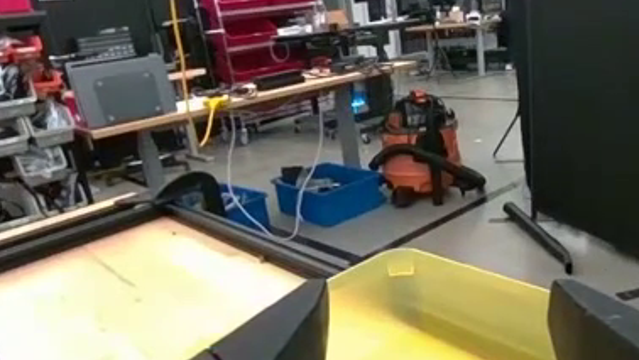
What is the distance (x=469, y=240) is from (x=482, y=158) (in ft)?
4.463

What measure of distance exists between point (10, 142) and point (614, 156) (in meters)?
2.242

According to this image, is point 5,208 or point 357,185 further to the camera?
point 357,185

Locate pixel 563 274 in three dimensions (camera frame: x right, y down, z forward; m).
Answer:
(0.980, 0.379, 2.075)

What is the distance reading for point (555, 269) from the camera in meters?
2.115

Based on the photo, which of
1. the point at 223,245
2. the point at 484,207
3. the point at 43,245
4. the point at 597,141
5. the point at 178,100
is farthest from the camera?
the point at 484,207

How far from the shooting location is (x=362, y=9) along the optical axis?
4976 mm

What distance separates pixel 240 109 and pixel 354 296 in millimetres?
2305

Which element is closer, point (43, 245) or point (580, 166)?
point (43, 245)

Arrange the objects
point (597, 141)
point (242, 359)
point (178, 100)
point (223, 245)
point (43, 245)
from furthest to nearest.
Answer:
point (178, 100)
point (597, 141)
point (43, 245)
point (223, 245)
point (242, 359)

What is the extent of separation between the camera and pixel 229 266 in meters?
0.594

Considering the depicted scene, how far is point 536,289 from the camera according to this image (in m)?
0.317

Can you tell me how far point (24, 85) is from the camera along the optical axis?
2.121 meters

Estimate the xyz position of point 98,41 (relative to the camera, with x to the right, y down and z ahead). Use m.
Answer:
(-1.685, -1.067, 4.536)

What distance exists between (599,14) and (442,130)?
1151mm

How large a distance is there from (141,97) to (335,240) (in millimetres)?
1111

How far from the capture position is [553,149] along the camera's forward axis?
2.372 m

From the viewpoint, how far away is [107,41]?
180.06 inches

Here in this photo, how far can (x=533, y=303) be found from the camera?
1.052 feet

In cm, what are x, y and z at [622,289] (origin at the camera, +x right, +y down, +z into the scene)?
(112.9, 40.7, 189.1)

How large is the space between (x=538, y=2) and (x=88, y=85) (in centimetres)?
184.1

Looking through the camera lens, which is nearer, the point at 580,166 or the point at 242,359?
the point at 242,359

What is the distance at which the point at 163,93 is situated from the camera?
241.5cm
